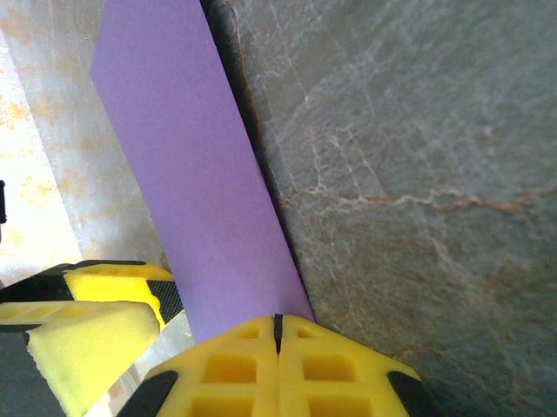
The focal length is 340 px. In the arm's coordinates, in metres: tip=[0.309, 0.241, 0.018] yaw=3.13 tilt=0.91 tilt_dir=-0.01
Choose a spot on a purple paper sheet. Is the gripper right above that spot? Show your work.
Purple paper sheet: at (157, 73)
Going straight down, the gripper lands at: (289, 329)
Gap right in the image ≈ -0.064 m
Gap up in the image ≈ 0.063 m
Image right, in the arm's axes = (cos(yaw), sin(yaw)) = (cos(3.13), sin(3.13)) = (-1.000, 0.012)
Image up, in the arm's axes = (-sin(yaw), cos(yaw)) = (-0.012, -1.000)
Move = gap right * image right + gap up * image up = -0.064 * (-1.000, 0.012) + 0.063 * (-0.012, -1.000) = (0.063, -0.064) m
Goal = tip + move = (0.309, 0.241) + (0.063, -0.064) = (0.372, 0.177) m
Distance to move = sqrt(0.063^2 + (-0.064)^2) = 0.090 m
Lined up (within 0.02 m)? 0.090 >= 0.02, so no
